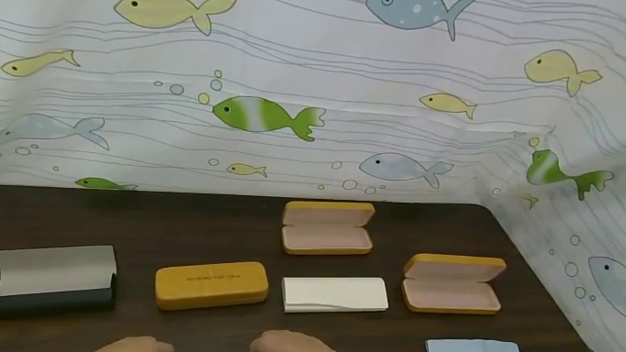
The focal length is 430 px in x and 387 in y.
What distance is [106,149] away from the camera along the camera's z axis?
724 mm

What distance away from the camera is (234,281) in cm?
61.8

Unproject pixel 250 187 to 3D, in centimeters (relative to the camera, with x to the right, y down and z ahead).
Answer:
(-11.7, 2.6, 79.8)

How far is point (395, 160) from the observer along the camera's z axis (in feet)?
2.552

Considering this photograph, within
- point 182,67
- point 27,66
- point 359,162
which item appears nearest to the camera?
point 27,66

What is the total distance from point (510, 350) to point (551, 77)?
0.478 meters

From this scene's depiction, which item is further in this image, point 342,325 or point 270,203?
point 270,203

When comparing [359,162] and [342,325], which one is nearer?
[342,325]

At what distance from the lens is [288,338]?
48.8 cm

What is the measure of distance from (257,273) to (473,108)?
44.6 cm

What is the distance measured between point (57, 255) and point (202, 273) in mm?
220

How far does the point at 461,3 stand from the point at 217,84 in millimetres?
361

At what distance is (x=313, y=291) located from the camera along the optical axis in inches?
24.49

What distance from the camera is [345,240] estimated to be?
2.506ft

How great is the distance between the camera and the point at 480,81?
2.232 ft

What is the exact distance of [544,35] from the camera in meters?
0.660

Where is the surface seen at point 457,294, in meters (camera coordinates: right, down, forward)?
(0.237, 0.215, 0.671)

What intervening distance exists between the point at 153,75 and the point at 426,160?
47.0 cm

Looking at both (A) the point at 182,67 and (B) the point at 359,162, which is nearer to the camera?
(A) the point at 182,67

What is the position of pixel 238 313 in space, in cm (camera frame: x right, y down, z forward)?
(-11.1, 22.5, 60.4)

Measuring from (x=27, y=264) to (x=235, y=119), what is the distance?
15.28 inches

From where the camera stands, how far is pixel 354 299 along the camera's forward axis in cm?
62.5

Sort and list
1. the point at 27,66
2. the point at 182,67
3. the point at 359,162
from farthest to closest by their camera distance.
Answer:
the point at 359,162 > the point at 182,67 > the point at 27,66
